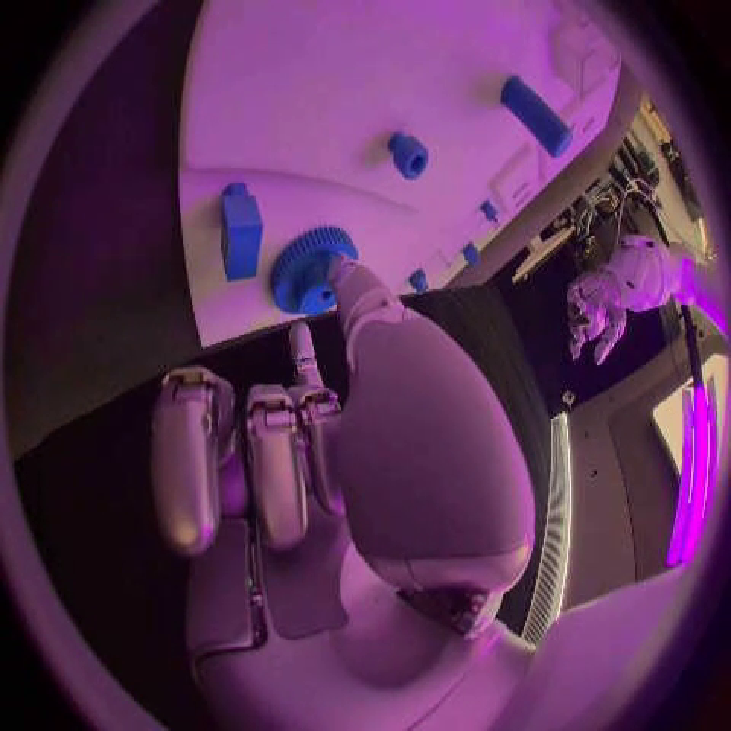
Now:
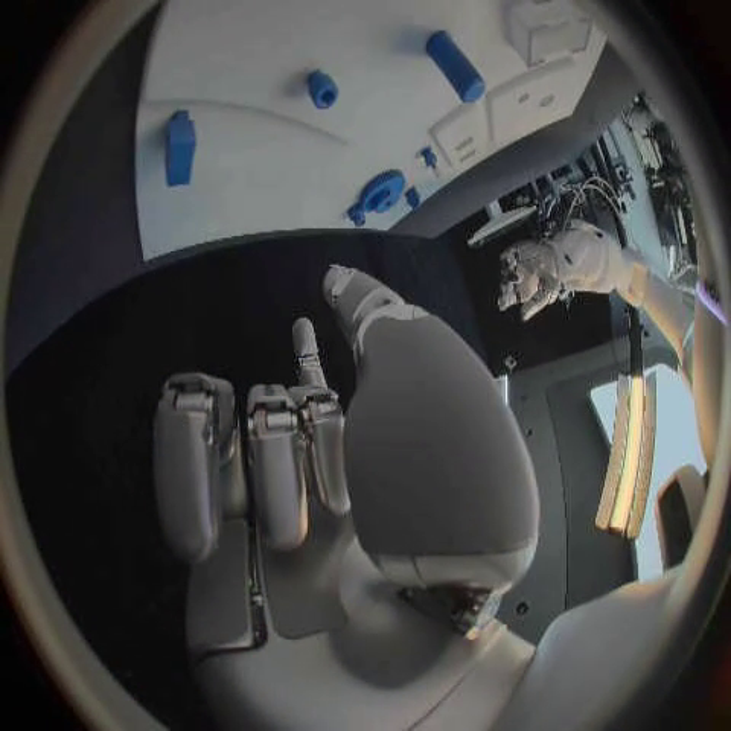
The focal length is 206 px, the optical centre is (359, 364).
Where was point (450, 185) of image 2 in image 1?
[503, 231]
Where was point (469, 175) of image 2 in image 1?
[520, 218]
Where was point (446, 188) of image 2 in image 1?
[500, 235]
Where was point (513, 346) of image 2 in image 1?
[569, 377]
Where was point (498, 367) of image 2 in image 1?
[557, 406]
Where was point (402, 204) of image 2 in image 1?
[460, 261]
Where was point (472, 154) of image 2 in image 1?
[526, 197]
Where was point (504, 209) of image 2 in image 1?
[544, 237]
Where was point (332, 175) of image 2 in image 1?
[399, 246]
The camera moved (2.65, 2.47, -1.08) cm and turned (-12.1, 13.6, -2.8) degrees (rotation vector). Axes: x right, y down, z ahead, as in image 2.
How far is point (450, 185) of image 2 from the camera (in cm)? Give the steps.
Match in image 1: (503, 231)
Lens distortion: too large to triangulate
Depth ≈ 28.9 cm
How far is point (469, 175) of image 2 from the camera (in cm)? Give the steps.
Match in image 1: (520, 218)
Lens distortion: too large to triangulate
Depth ≈ 27.5 cm
